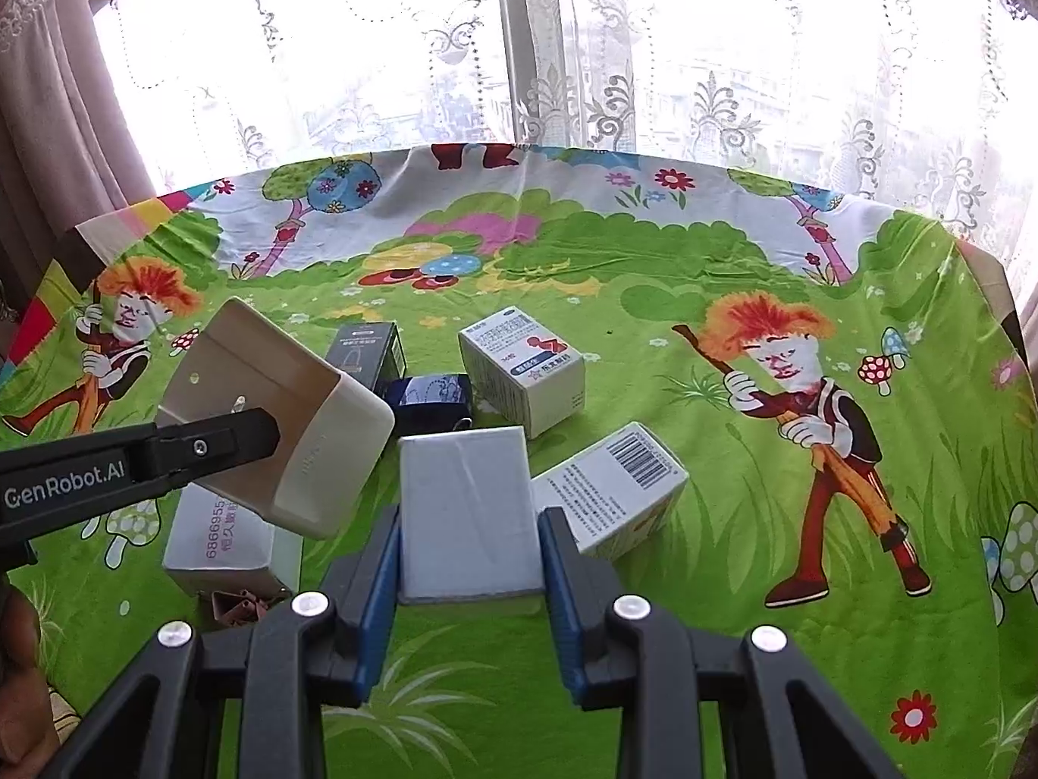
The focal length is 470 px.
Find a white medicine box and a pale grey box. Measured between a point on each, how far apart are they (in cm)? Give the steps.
White medicine box: at (523, 368), depth ≈ 24.0 cm
Pale grey box: at (466, 507), depth ≈ 11.0 cm
Gap across the image ≈ 4.9 cm
Depth gap = 24.0 − 11.0 = 13.0 cm
Total distance = √(gap across the image² + depth gap²) = √(4.9² + 13.0²) = 13.9 cm
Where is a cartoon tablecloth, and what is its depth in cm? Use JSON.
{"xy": [727, 583], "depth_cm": 18.1}
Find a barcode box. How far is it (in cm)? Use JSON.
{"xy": [618, 489], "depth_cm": 18.3}
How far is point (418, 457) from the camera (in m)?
0.118
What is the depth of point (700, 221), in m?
0.402
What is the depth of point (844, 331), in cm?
29.1
